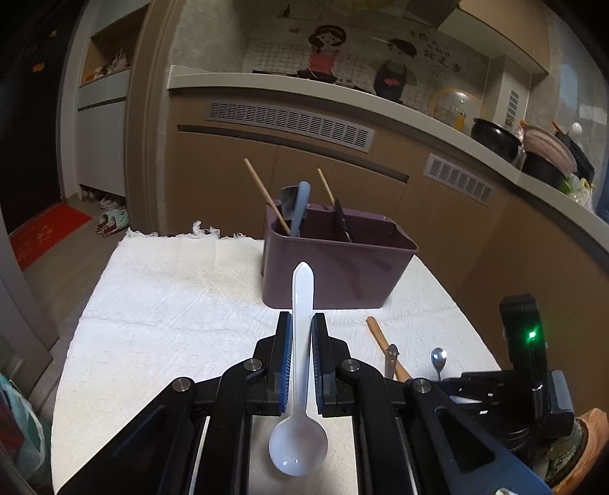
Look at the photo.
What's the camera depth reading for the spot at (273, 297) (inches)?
10.9 inches.

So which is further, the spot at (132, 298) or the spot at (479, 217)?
The spot at (479, 217).

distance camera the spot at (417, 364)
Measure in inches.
10.0 inches.

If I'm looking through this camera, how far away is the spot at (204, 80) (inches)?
23.5 inches.

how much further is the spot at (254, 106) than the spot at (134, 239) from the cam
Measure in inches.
13.4 inches.

